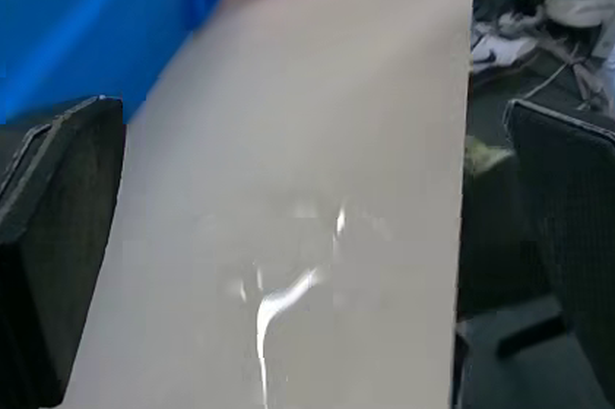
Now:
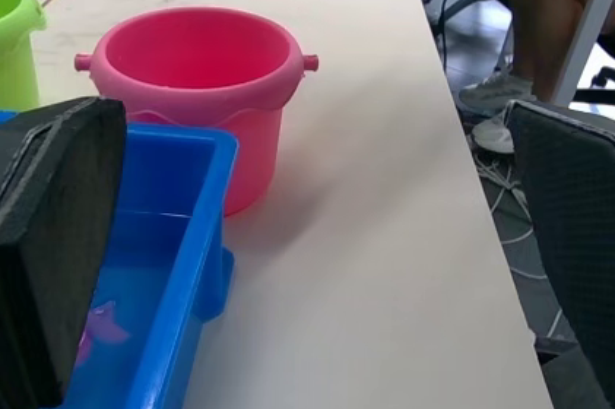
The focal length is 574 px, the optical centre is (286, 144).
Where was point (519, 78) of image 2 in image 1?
out of view
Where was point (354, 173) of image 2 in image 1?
out of view
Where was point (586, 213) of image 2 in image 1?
on the gripper
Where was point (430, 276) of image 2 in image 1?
[397, 30]
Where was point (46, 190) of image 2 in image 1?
on the gripper
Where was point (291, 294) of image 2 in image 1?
[269, 24]
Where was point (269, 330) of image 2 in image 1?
[242, 44]
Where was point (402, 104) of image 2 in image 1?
out of view
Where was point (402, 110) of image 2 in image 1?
out of view
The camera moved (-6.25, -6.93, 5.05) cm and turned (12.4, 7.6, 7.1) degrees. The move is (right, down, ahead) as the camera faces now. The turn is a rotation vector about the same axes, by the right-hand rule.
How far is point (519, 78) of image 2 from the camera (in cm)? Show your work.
In image 1: out of view, so can't triangulate
Depth by eye ≈ 149.3 cm
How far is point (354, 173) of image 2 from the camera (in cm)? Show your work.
In image 1: out of view, so can't triangulate
Depth by eye ≈ 37.7 cm
